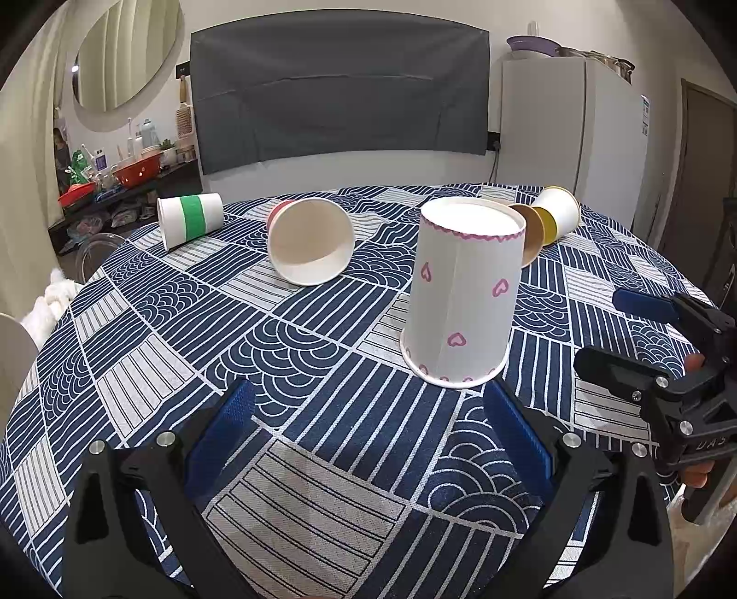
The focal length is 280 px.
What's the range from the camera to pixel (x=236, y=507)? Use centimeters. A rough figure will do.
Pixel (x=236, y=507) appears at a camera distance of 9cm.
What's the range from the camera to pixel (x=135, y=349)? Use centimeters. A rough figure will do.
Pixel (x=135, y=349) appears at a camera distance of 17cm.
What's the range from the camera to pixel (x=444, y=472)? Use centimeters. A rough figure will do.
Pixel (x=444, y=472) appears at a camera distance of 11cm.
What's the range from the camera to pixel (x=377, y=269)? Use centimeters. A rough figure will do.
Pixel (x=377, y=269) appears at a camera distance of 26cm.
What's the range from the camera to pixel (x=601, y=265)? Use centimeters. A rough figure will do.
Pixel (x=601, y=265) appears at a camera distance of 28cm.
